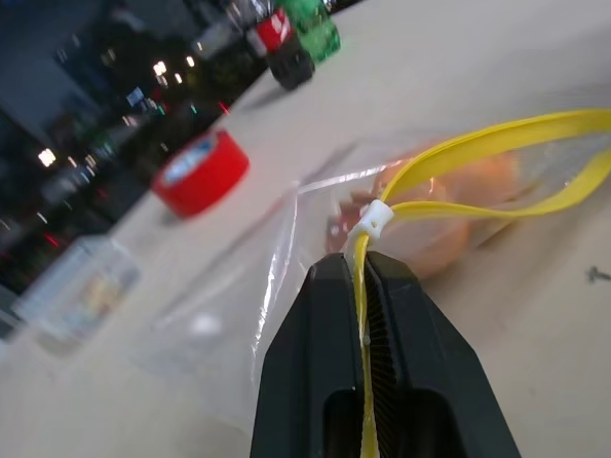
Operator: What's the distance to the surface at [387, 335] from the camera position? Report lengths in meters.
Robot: 0.067 meters
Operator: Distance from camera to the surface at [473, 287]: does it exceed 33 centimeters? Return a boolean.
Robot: False
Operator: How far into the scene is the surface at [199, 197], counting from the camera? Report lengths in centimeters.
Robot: 42.8 centimeters
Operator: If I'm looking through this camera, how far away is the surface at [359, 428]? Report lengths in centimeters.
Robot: 6.1 centimeters
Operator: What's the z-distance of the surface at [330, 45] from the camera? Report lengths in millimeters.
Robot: 566 millimeters
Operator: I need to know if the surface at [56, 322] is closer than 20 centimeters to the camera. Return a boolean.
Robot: False
